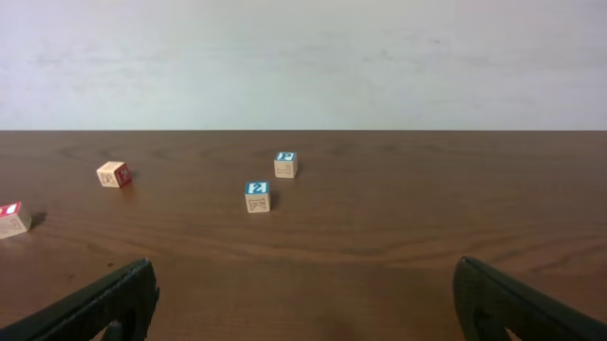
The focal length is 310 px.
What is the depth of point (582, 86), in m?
0.550
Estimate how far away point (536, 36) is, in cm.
52.2
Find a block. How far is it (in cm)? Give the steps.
Position in the image: (258, 188)
Opposite edges: (257, 182), (257, 212)
Size in the image = 212 - 182 = 30 px
Real size: about 4.0 cm
Depth = focal length * real size / size in the image = 310 * 4.0 / 30 = 41.3 cm
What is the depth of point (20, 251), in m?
0.363
